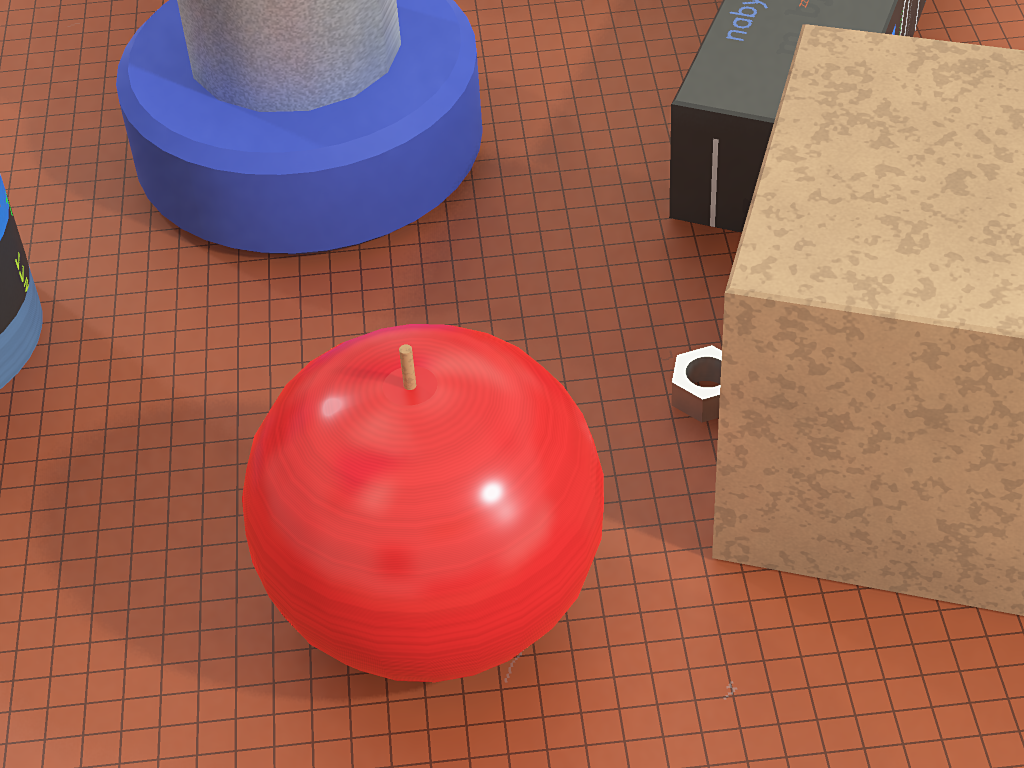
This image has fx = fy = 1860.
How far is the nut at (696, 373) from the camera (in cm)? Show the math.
True size ~ 1.8 cm
Edge pixels: (694, 417), (698, 349)
Apparent size = sqrt((698 - 694)**2 + (417 - 349)**2) = 68 px
Depth = focal length * true size / apparent size = 1860 * 1.8 / 68 = 49.2 cm
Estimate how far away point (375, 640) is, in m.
0.366
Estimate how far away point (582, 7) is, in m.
0.575
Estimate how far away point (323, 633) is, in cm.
37.2
